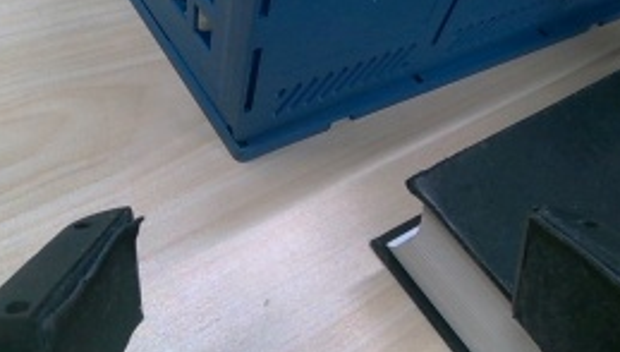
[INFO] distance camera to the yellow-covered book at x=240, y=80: Not visible.
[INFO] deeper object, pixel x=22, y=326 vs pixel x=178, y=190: Pixel x=178, y=190.
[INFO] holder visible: Yep.
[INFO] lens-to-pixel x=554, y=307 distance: 8.9 centimeters.
